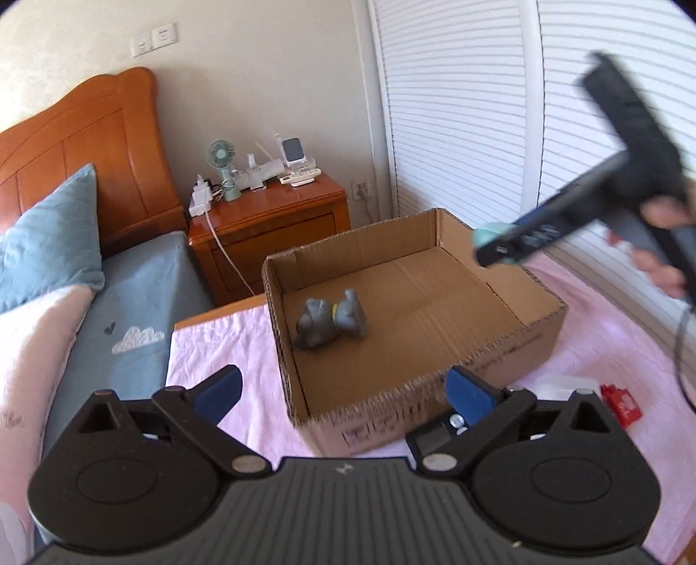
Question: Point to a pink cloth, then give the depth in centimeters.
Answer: x=218, y=343, 38.7 cm

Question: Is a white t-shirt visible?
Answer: No.

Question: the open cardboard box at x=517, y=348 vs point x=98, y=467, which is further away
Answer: The open cardboard box at x=517, y=348.

